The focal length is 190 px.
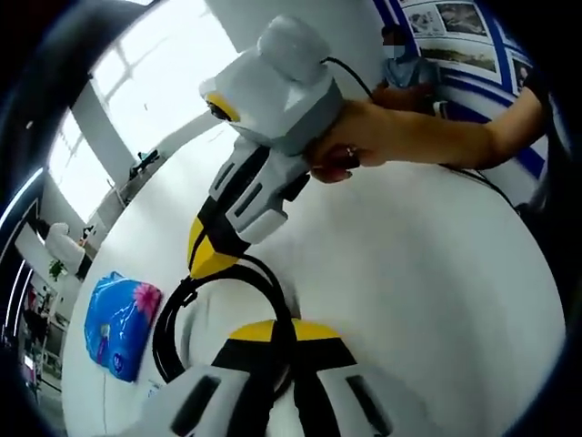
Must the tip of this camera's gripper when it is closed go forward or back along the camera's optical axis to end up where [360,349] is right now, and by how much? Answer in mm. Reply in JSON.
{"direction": "back", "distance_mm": 24}

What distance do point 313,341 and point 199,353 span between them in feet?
0.387

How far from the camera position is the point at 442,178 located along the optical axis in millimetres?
162

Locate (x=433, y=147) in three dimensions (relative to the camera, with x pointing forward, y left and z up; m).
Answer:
(0.125, -0.130, 0.075)

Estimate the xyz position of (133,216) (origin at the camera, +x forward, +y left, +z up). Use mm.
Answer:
(563, 598, 54)

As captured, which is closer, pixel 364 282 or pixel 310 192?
pixel 364 282

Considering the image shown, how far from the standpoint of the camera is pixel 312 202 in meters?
0.214

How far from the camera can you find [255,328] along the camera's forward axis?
0.095m

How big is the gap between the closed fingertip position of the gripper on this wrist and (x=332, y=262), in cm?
5.3

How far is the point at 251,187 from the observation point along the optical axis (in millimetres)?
124

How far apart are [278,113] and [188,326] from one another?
19.5 cm

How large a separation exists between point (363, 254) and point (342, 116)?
0.347ft

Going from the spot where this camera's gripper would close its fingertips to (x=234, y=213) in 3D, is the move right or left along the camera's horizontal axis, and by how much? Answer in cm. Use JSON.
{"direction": "left", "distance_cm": 3.5}

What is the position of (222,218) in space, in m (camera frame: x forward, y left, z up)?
(0.139, 0.050, 0.009)

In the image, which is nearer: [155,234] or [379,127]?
[379,127]

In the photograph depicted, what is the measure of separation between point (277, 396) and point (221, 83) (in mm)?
177

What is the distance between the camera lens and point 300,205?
0.217 metres

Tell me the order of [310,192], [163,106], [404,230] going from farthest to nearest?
[163,106] > [310,192] > [404,230]

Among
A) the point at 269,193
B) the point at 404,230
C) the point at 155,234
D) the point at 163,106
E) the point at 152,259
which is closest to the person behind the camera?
the point at 269,193

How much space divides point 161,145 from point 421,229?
2.491 m

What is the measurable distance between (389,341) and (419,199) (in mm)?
136

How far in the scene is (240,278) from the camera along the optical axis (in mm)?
173

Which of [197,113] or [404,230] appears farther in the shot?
[197,113]

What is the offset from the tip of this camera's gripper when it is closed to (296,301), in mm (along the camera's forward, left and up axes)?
(17, -8, -4)

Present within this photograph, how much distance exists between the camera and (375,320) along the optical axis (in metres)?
0.109

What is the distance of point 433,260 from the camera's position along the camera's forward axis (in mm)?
116

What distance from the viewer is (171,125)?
5.392 feet
